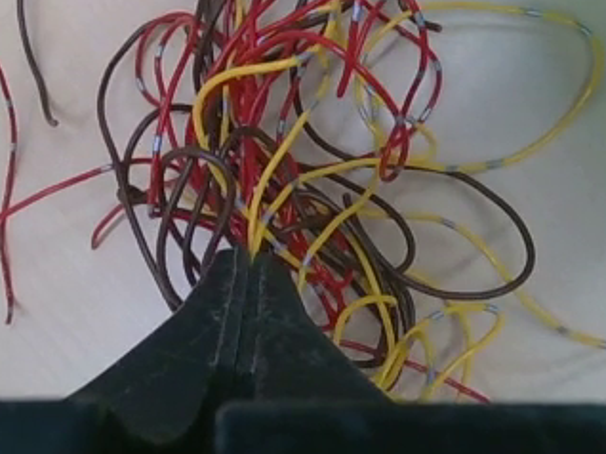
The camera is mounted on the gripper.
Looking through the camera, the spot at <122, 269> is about 21 centimeters away.
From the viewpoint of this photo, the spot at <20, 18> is 21 centimeters away.
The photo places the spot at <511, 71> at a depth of 19 centimeters.
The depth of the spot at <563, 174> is 19 centimeters.
